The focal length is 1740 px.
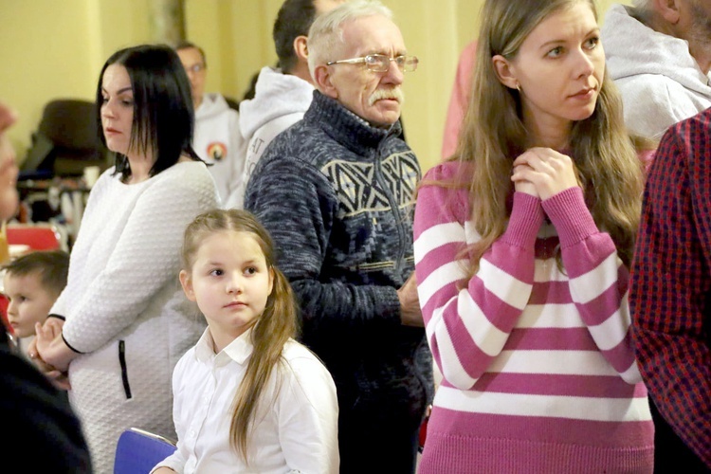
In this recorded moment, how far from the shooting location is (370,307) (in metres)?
3.95

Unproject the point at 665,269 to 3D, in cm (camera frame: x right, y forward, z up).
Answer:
(44, 248, -5)

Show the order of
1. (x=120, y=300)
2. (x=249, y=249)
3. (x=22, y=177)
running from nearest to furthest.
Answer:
(x=249, y=249) < (x=120, y=300) < (x=22, y=177)

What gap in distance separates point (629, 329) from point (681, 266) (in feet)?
1.31

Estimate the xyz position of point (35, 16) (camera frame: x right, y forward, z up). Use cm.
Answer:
(-300, 1632, 207)

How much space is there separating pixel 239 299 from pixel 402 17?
6.66m

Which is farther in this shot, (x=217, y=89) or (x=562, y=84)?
(x=217, y=89)

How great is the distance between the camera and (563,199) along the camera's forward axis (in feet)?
9.62

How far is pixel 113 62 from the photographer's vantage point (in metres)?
4.78

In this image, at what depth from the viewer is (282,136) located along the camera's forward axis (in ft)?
14.2

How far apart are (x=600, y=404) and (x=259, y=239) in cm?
112

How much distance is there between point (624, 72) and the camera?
3838 mm

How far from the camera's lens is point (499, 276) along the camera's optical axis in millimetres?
2913

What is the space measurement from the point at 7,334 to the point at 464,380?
1.07 m

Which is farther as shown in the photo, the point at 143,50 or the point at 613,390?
the point at 143,50

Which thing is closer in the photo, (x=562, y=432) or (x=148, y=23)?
(x=562, y=432)

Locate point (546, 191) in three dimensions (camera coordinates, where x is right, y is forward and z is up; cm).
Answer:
(32, 295, 8)

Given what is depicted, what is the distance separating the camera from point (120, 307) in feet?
14.6

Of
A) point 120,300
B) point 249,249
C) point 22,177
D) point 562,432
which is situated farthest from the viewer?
point 22,177

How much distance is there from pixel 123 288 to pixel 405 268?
741mm

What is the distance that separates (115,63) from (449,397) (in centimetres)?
203

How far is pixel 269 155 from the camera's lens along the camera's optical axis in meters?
4.23

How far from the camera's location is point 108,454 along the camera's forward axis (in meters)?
4.57
